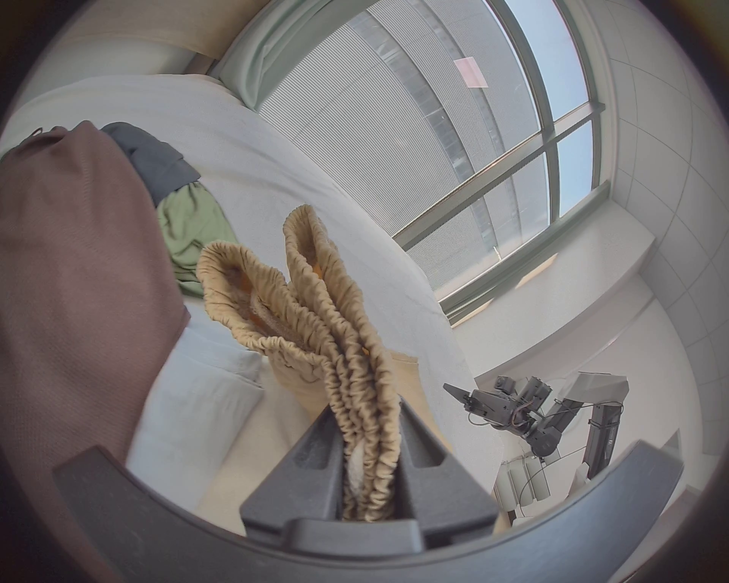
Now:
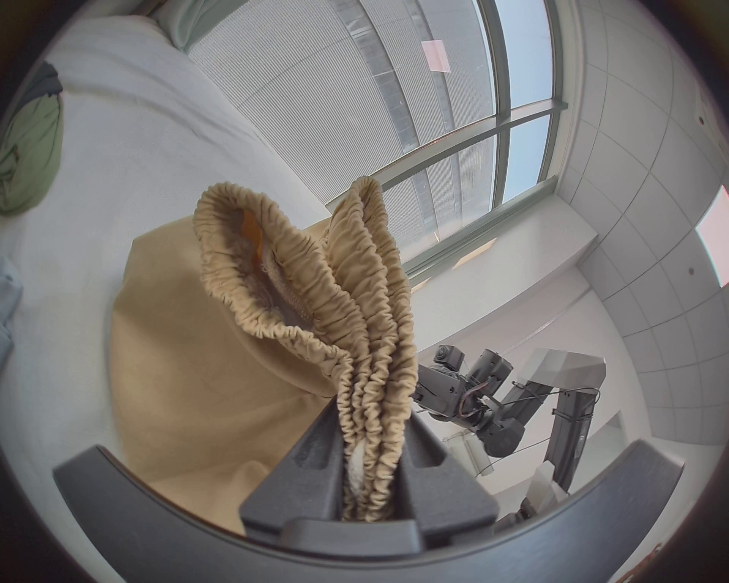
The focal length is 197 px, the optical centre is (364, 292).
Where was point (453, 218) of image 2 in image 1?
[513, 236]
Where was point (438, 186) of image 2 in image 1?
[495, 204]
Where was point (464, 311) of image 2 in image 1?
[529, 330]
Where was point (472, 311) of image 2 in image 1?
[538, 330]
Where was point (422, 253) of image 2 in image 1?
[485, 274]
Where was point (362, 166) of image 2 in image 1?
[424, 200]
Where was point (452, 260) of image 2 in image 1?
[515, 278]
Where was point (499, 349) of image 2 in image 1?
[566, 368]
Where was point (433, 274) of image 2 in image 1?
[497, 294]
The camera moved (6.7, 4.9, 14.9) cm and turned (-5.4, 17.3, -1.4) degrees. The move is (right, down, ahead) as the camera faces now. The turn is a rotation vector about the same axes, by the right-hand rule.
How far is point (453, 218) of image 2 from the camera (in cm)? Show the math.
Match in image 1: (513, 236)
Lens distortion: too large to triangulate
Estimated depth: about 179.8 cm
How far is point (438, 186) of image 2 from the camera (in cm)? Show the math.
Match in image 1: (495, 204)
Lens distortion: too large to triangulate
Estimated depth: about 141.7 cm
